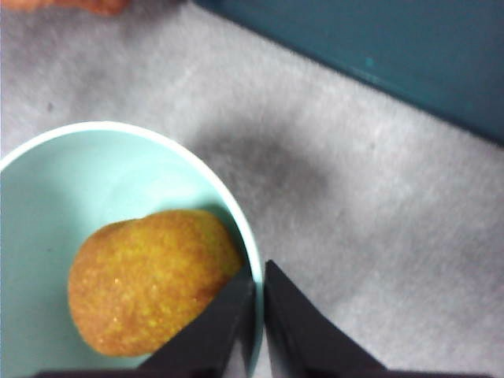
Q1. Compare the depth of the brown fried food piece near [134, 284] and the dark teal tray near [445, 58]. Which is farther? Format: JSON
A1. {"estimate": "dark teal tray"}

